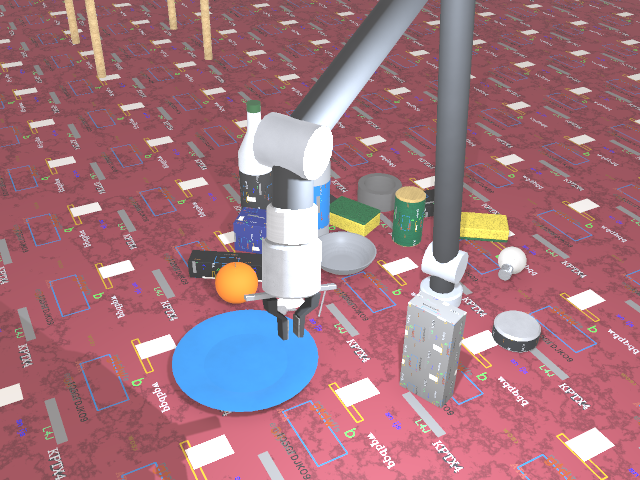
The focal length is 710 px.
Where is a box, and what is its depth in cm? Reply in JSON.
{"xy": [431, 348], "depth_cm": 113.1}
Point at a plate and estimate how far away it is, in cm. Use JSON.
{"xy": [243, 362], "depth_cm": 125.9}
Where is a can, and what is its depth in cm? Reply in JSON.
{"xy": [408, 216], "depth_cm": 152.0}
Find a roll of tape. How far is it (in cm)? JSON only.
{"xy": [378, 185], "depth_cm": 175.2}
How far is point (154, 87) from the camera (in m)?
2.306
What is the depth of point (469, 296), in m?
1.428
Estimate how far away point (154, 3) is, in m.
3.087
